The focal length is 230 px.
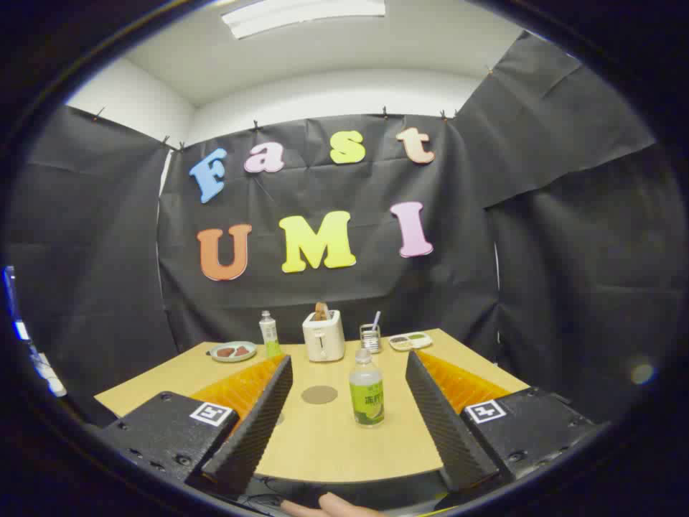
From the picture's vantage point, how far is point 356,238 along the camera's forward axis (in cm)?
108.3

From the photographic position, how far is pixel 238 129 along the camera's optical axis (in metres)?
1.186

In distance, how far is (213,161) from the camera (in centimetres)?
114.8

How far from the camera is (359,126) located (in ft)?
3.764

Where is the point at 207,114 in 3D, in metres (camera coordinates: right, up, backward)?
(-1.136, 1.360, -1.251)

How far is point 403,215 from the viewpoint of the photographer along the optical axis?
3.549ft

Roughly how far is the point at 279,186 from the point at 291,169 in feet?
0.407

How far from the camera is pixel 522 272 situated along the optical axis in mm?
834

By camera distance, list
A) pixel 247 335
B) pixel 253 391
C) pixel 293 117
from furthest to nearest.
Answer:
1. pixel 293 117
2. pixel 247 335
3. pixel 253 391

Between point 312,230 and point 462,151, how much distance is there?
1.022m

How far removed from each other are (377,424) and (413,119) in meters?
1.649

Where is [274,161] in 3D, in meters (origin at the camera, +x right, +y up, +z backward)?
(-0.388, 0.617, -1.132)

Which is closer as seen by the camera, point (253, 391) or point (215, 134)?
point (253, 391)

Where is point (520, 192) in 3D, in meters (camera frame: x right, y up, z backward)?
(0.791, 0.348, -0.775)

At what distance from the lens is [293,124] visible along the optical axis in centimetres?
115.2

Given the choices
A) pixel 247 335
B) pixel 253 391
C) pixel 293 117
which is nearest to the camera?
pixel 253 391

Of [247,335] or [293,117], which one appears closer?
[247,335]

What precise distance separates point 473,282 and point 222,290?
4.127 feet

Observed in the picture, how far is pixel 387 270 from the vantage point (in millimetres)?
1054

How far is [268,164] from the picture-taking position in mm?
1130

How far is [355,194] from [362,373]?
967 mm

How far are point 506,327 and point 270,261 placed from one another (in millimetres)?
1253

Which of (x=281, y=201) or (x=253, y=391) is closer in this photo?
(x=253, y=391)
